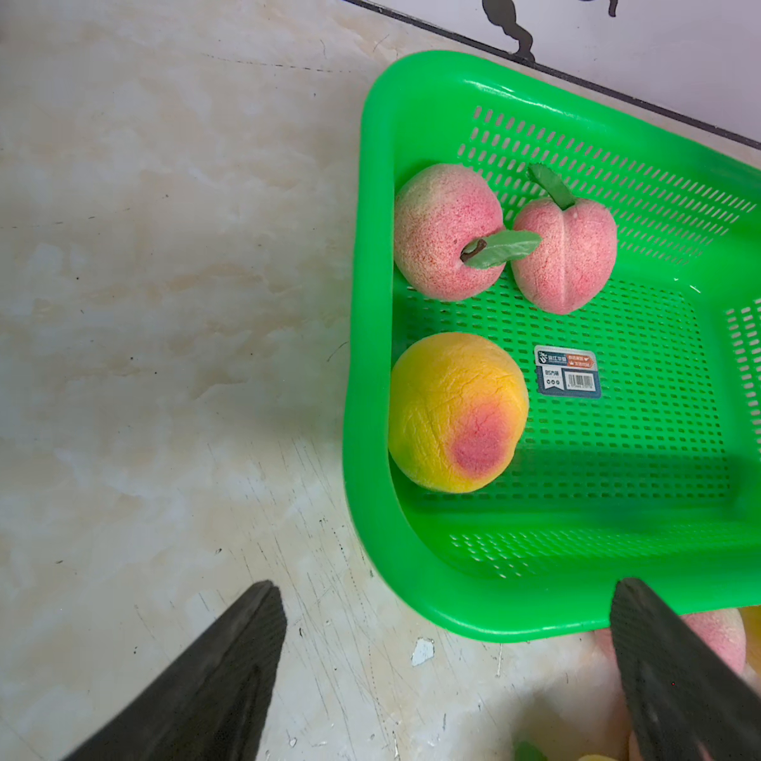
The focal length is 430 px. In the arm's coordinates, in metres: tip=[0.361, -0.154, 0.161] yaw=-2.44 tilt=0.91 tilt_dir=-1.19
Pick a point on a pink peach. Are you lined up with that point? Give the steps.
Pink peach: at (448, 207)
Spot straight below the gripper: (382, 588)
Gap right in the image ~ 0.032 m
Gap up in the image ~ 0.167 m
Image right, in the arm's axes = (cos(yaw), sin(yaw)) = (cos(-2.44), sin(-2.44)) = (-0.764, -0.645)
Image up, in the arm's axes = (-sin(yaw), cos(yaw)) = (0.645, -0.764)
Move = gap right * image right + gap up * image up = 0.032 * (-0.764, -0.645) + 0.167 * (0.645, -0.764) = (0.083, -0.148) m
Target = tip + move = (0.361, -0.154) + (0.083, -0.148) = (0.444, -0.302) m
Length of the move = sqrt(0.083**2 + (-0.148)**2) = 0.170 m
Lined up (within 0.02 m)? 0.170 >= 0.02, so no
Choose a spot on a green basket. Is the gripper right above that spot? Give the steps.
Green basket: at (731, 482)
Spot straight below the gripper: (382, 588)
Gap right in the image ~ 0.308 m
Gap up in the image ~ 0.054 m
Image right, in the arm's axes = (cos(yaw), sin(yaw)) = (cos(-2.44), sin(-2.44)) = (-0.764, -0.645)
Image up, in the arm's axes = (-sin(yaw), cos(yaw)) = (0.645, -0.764)
Move = gap right * image right + gap up * image up = 0.308 * (-0.764, -0.645) + 0.054 * (0.645, -0.764) = (-0.200, -0.240) m
Target = tip + move = (0.361, -0.154) + (-0.200, -0.240) = (0.161, -0.394) m
Length of the move = sqrt((-0.200)**2 + (-0.240)**2) = 0.312 m
Lined up (within 0.02 m)? 0.312 >= 0.02, so no
